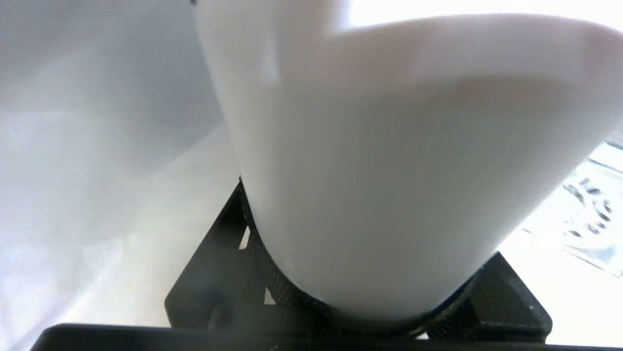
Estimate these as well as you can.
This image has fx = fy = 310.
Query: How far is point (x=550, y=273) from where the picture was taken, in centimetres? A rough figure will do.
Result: Around 18 cm.
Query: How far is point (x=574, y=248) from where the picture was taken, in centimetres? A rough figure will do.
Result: Around 19 cm.
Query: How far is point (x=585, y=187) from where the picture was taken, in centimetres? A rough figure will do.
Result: Around 21 cm.
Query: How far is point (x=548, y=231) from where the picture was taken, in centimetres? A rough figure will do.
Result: Around 20 cm.
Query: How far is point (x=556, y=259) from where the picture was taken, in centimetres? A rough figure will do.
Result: Around 19 cm.
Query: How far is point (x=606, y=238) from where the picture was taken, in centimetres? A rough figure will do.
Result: Around 19 cm.
